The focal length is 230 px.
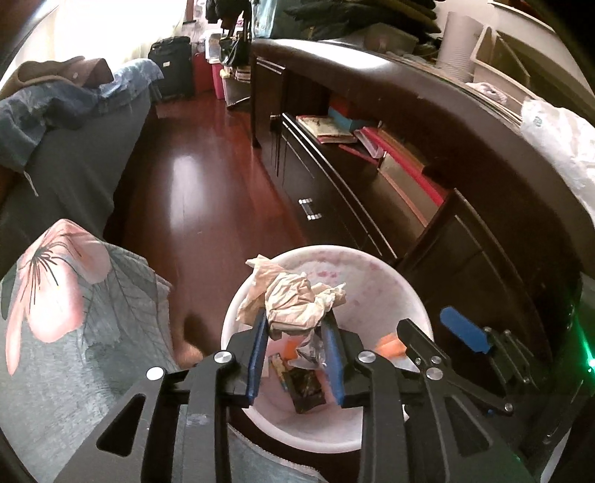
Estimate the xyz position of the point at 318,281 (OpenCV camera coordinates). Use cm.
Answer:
(3.5, 3.5, 31.0)

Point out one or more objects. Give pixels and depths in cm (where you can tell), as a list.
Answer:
- black suitcase [173, 67]
- crumpled beige paper [294, 297]: 11.3 cm
- white plastic bag [558, 149]
- floral bedspread [56, 297]
- long dark cabinet [428, 123]: 19.9 cm
- orange scrap [391, 346]

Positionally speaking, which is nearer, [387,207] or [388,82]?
[388,82]

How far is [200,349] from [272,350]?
0.316 meters

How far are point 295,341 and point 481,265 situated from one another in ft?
1.126

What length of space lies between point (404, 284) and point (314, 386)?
0.259 meters

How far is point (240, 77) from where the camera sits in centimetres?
114.2

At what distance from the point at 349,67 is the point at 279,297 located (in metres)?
0.388

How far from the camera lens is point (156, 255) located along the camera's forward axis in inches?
29.95

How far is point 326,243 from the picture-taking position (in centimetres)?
59.1

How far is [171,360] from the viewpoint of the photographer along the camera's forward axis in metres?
0.247

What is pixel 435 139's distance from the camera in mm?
201

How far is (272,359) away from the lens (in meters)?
0.404

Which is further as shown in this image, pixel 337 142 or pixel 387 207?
pixel 337 142

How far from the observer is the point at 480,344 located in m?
0.124

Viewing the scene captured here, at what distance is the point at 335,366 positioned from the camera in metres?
0.078

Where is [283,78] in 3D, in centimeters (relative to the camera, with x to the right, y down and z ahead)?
(-3.1, -53.6, 53.9)

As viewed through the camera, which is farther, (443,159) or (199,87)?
(199,87)
